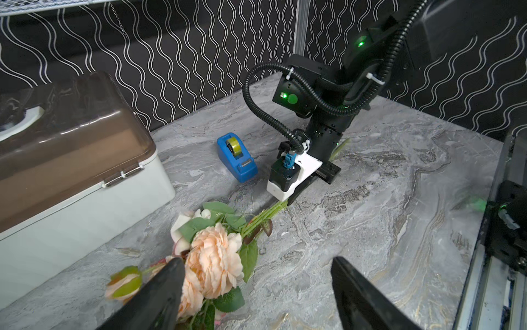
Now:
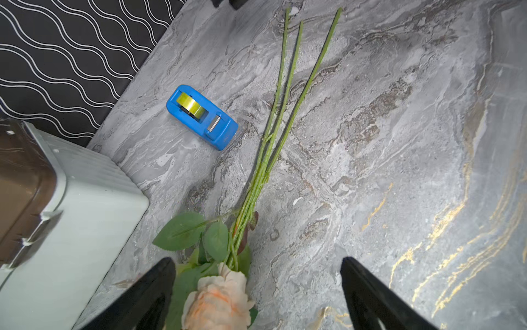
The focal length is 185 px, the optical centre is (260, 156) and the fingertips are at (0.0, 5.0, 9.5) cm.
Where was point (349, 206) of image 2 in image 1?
[318, 248]
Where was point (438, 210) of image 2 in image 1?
[372, 269]
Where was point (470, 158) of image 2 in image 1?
[394, 244]
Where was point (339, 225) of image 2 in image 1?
[309, 258]
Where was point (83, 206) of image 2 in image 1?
[151, 174]
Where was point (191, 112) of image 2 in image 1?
[233, 150]
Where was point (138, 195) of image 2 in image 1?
[172, 188]
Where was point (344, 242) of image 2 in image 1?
[310, 271]
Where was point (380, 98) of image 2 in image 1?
[350, 191]
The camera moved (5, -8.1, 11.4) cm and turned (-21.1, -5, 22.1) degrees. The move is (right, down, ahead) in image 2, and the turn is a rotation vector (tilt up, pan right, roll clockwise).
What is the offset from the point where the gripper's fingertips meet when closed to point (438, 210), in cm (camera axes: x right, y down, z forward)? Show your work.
Same point in image 1: (372, 269)
Lens distortion: small, but non-square pixels can throw off triangulation
Depth by eye ≈ 19.9 cm
Right of the camera ≈ 19.3 cm
Down from the camera ≈ 5.5 cm
From the fingertips = (right, down, depth) - fingertips = (19.3, 5.5, 19.9) - (0.0, 5.0, 9.5) = (19.3, 0.5, 10.4) cm
If I closed now, would that point be between the fingertips? no
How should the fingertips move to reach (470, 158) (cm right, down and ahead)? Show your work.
Same point in image 1: (394, 244)
Lens distortion: small
Without the rotation = (394, 244) rotated by (21.1, 5, -22.1) degrees = (424, 116)
Shift in x = 424 - 470 = -46 px
Pixels from centre = 424 - 260 = 164 px
Depth = (focal length * move right - pixels from centre * move ahead) / shift = (185 * 5 - 164 * 11.4) / (-46) = (925 - 1869.6) / (-46) = -944.6 / (-46) = 20.5 cm
Right of the camera ≈ 23.4 cm
Down from the camera ≈ 0.3 cm
From the fingertips = (right, down, depth) - fingertips = (23.4, 0.3, 20.5) - (0.0, 5.0, 9.5) = (23.4, -4.7, 11.0) cm
If I closed now, would that point be between the fingertips? no
